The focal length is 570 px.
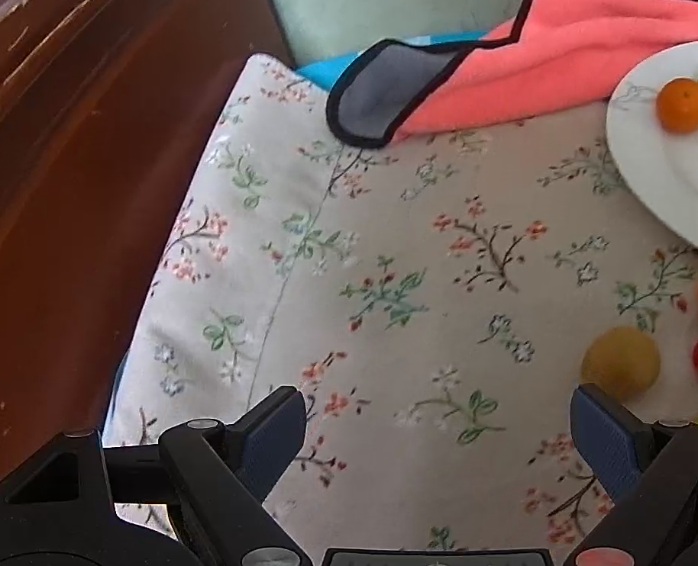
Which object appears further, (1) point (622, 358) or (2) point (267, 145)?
(2) point (267, 145)

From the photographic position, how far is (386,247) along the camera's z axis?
0.913 feet

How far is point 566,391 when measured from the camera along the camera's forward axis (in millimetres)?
202

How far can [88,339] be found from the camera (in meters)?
0.23

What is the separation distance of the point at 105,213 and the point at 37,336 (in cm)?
6.7

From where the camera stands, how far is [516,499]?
18.4cm

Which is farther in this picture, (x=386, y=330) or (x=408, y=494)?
(x=386, y=330)

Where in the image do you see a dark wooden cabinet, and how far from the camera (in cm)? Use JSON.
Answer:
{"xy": [19, 129], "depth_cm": 19.0}

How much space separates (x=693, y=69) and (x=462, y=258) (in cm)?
19.1

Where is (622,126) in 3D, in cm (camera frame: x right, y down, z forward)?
(14.0, -8.1, 26.2)

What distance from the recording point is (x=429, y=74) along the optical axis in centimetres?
31.6

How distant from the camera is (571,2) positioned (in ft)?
1.01

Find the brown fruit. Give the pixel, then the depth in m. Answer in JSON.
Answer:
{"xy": [620, 363], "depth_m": 0.182}

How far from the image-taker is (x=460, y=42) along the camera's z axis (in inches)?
13.73

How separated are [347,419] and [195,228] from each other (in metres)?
0.12

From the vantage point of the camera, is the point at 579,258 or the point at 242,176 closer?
the point at 579,258

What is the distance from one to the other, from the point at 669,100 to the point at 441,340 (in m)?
0.17

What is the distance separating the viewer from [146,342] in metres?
0.24

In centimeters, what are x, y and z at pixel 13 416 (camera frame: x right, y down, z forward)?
(-13.0, 5.1, 18.7)
